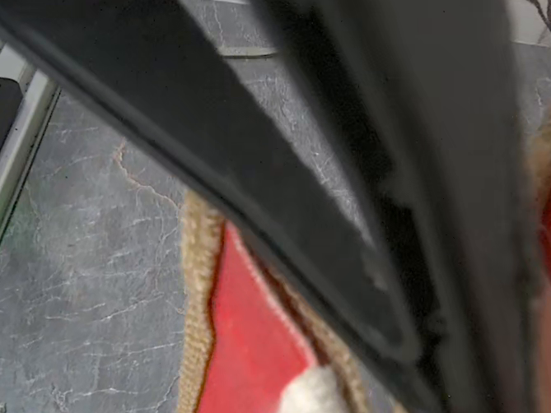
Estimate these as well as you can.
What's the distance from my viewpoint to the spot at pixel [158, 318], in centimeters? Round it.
Estimated at 34 centimeters.
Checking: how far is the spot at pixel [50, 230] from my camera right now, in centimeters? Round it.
It's 38 centimeters away.
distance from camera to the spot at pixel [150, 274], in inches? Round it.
14 inches or so.
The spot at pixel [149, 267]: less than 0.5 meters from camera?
Yes
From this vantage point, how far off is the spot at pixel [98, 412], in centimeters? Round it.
About 31 centimeters.
